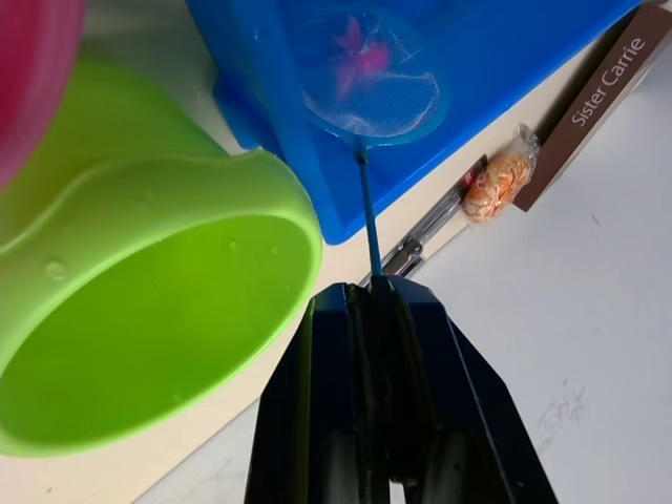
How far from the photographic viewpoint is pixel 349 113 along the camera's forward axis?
17.0cm

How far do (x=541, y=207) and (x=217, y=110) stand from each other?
1.932 ft

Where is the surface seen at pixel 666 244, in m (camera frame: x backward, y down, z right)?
(-0.594, -0.007, 0.484)

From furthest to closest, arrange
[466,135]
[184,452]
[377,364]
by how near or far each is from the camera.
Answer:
[184,452]
[466,135]
[377,364]

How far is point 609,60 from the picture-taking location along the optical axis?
0.452 m

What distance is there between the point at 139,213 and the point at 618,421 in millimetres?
594

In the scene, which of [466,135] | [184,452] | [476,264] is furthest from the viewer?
[476,264]

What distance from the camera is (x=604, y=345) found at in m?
0.532

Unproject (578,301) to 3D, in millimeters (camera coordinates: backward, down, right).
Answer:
(-565, 73, 336)

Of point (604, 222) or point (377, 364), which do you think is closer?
point (377, 364)

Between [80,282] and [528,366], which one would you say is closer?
[80,282]

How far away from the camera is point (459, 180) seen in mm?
467

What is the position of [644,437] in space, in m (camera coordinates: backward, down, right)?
(-0.476, 0.221, 0.362)

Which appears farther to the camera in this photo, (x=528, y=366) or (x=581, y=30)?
(x=528, y=366)

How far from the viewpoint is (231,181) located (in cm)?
9.8

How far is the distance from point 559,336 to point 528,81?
0.442 meters

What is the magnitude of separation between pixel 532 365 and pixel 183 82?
1.740 feet

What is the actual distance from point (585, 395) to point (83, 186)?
1.934 feet

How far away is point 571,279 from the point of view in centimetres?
58.1

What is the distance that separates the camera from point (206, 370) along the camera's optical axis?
0.522 feet

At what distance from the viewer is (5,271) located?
7.6 centimetres

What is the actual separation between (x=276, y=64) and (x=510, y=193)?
0.449 meters

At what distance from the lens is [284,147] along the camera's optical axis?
0.129 m
